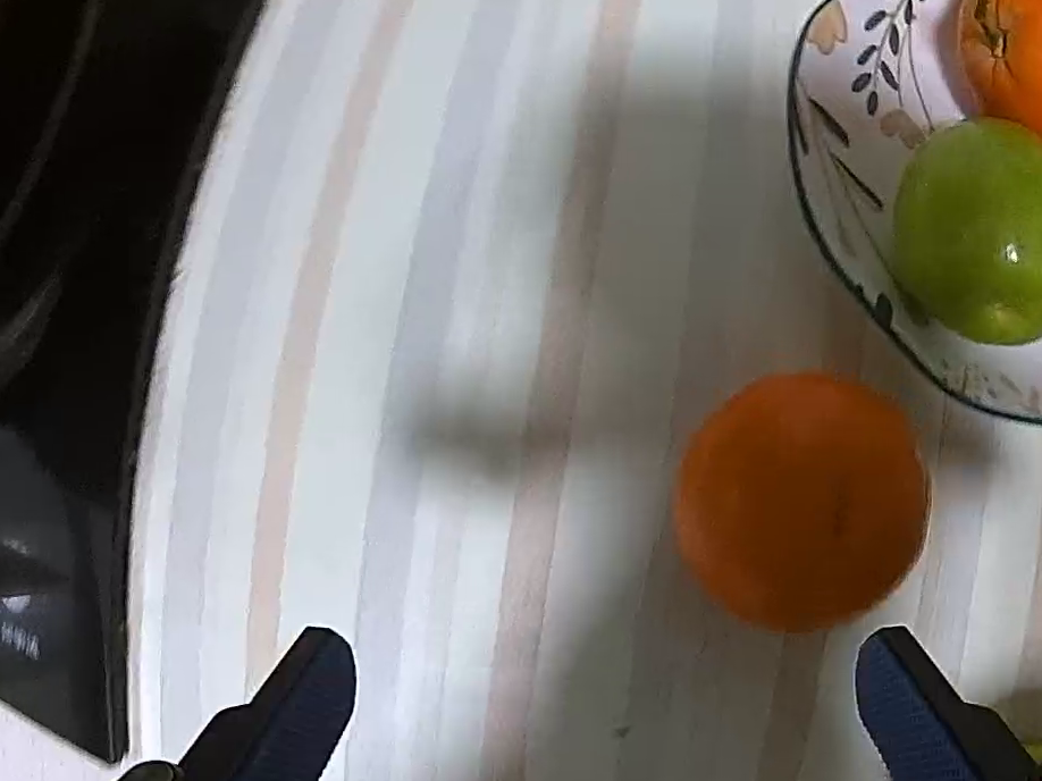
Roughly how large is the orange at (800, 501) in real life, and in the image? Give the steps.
Real span ≈ 5.9 cm
Endpoints: (800, 375), (800, 631)
Span in pixels = 631 - 375 = 256 px
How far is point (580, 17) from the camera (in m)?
0.211
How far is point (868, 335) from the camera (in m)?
0.193
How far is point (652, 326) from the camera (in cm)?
19.9
